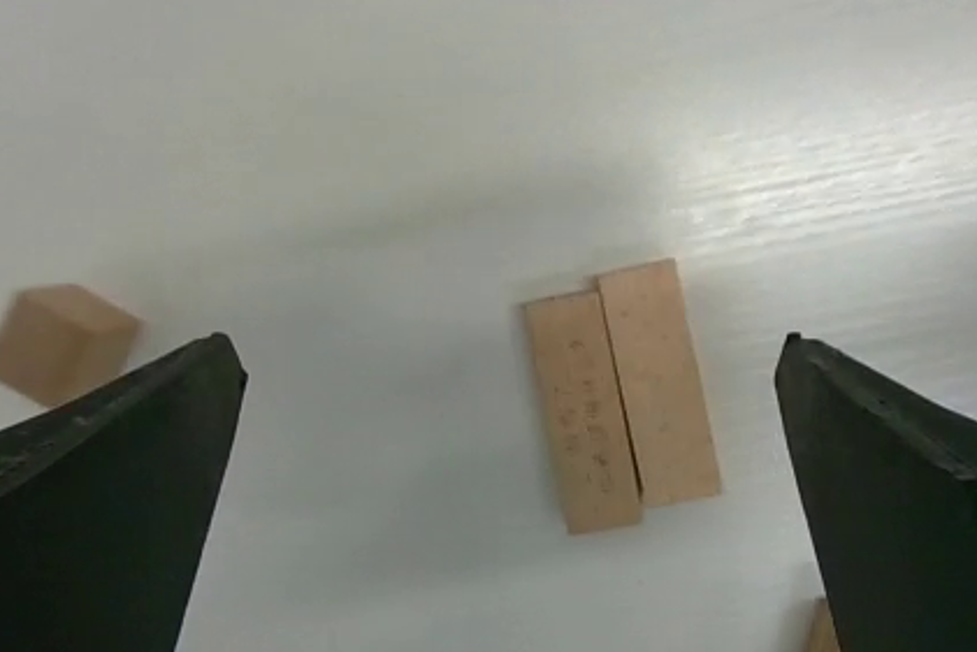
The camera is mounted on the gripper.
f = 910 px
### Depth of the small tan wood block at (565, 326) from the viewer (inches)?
11.2

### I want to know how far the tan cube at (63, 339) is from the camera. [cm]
28.3

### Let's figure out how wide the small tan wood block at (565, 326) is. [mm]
23

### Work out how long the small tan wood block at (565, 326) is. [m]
0.073

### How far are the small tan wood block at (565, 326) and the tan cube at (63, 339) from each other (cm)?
15.7

